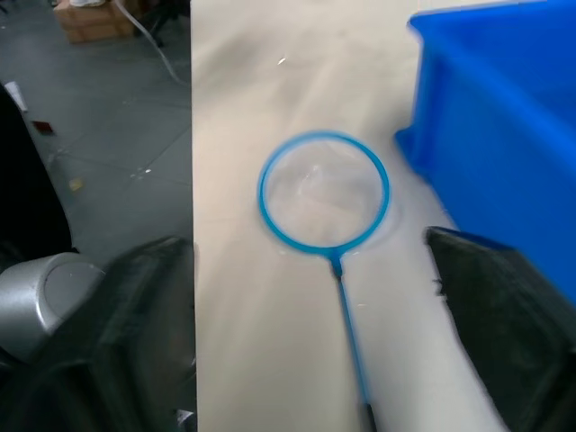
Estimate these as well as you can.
Which is closer to where the photo was taken from, the surface at (264, 326) or the surface at (293, 29)?
=> The surface at (264, 326)
At what distance from the camera does the surface at (526, 266) appear (centimeters)?
=> Around 6.7 cm
is the camera less than 30 cm away from the surface at (347, 218)
Yes or no?
=> Yes
Determine the distance from the surface at (504, 414) to the surface at (277, 31). In centimeters, please.
=> Around 41.1 cm
How much more depth does the surface at (277, 31) have than the surface at (504, 414) (centimeters)?
=> Around 32.7 cm
